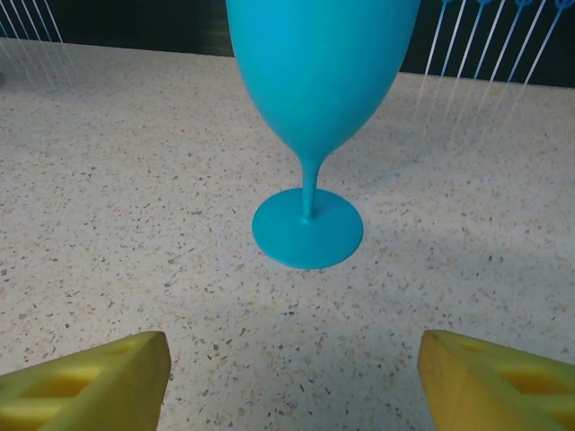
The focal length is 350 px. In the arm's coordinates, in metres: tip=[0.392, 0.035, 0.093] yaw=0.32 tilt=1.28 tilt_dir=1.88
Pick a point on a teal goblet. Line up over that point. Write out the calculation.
Teal goblet: pixel (310, 99)
Going straight down, the gripper lands: below the picture
Gap right in the picture ≈ 0.008 m
Gap up in the picture ≈ 0.090 m
Picture right, in the arm's axes = (cos(yaw), sin(yaw)) = (cos(0.32), sin(0.32)) = (0.949, 0.315)
Picture up, in the arm's axes = (-sin(yaw), cos(yaw)) = (-0.315, 0.949)
Move = gap right · picture right + gap up · picture up = 0.008 · (0.949, 0.315) + 0.090 · (-0.315, 0.949) = (-0.021, 0.088) m
New position = tip + move = (0.392, 0.035) + (-0.021, 0.088) = (0.371, 0.123) m
Distance to move = √((-0.021)² + 0.088²) = 0.090 m
Lined up before moving (within 0.02 m)? 0.090 ≥ 0.02, so no
